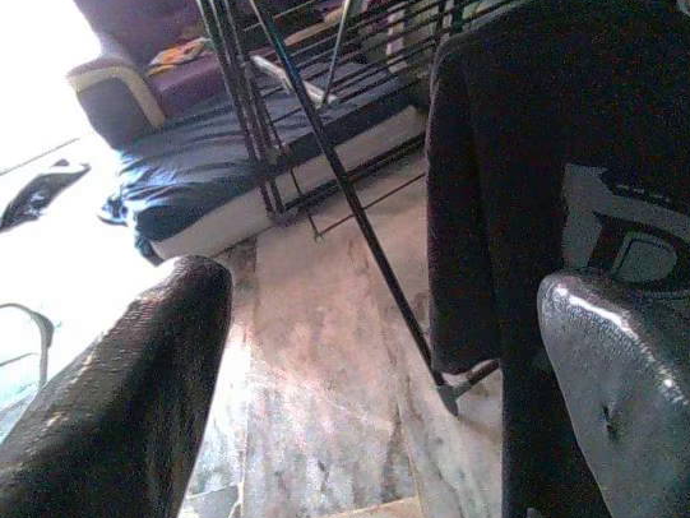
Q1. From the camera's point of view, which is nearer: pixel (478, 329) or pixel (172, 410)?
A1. pixel (172, 410)

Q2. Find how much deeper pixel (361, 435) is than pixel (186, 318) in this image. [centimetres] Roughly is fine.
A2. 84

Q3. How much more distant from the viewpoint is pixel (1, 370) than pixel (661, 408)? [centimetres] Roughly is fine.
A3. 122

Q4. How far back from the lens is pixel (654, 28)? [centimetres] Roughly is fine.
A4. 29

